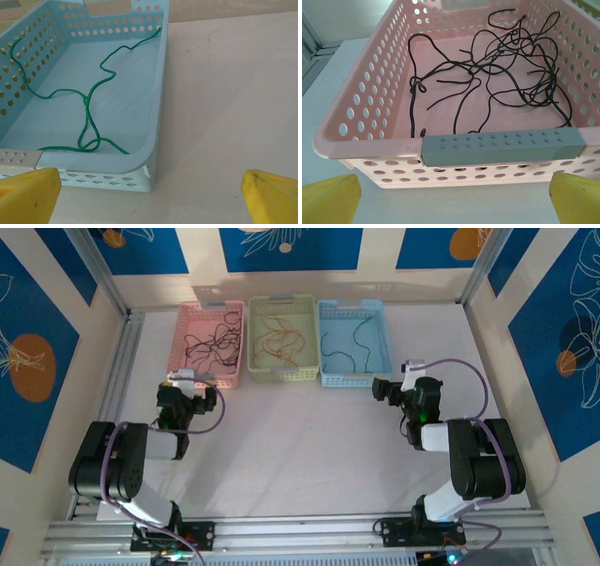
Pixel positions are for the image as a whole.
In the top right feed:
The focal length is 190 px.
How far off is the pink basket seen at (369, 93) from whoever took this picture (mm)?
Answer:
Approximately 167mm.
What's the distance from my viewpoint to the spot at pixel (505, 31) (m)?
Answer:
Looks like 0.308m.
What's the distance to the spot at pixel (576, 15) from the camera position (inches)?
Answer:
Looks like 7.4in.
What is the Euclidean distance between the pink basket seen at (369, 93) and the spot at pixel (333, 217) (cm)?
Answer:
Somewhere around 11.1cm.
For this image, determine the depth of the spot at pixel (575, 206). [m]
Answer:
The spot at pixel (575, 206) sits about 0.075m away.
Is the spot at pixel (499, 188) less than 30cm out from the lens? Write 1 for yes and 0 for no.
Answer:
1
